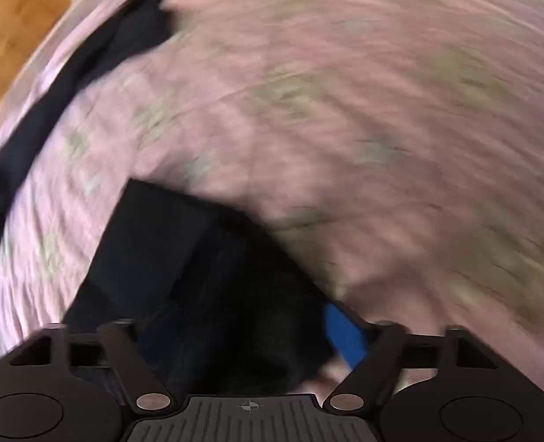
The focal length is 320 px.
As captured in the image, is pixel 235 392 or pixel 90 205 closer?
pixel 235 392

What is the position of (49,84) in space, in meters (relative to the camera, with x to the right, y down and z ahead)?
(-0.384, -0.245, 0.434)

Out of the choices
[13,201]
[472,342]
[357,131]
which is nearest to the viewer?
[472,342]

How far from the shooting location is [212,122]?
244mm

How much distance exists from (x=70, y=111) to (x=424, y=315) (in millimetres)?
453

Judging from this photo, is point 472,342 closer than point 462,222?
Yes

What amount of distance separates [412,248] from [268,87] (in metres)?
0.16

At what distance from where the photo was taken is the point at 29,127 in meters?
0.38

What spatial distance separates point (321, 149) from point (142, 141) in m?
0.16

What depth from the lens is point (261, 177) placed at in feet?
0.68

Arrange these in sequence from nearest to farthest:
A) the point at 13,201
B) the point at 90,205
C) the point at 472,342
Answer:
the point at 472,342, the point at 90,205, the point at 13,201

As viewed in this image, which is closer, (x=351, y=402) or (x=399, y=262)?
(x=351, y=402)

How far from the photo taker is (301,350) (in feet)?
0.47

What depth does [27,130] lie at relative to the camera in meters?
0.38

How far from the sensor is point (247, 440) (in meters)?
0.05

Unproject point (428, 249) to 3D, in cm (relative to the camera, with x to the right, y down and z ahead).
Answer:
(8.1, 1.4, 15.4)

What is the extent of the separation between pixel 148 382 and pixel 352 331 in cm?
6.7

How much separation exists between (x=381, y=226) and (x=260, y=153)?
0.310ft

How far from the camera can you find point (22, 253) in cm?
29.0

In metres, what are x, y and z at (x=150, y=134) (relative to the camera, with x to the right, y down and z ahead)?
(-0.107, -0.077, 0.267)

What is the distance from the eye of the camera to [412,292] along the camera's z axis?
0.15 meters

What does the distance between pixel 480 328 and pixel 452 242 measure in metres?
0.05

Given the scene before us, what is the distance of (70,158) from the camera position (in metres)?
0.31
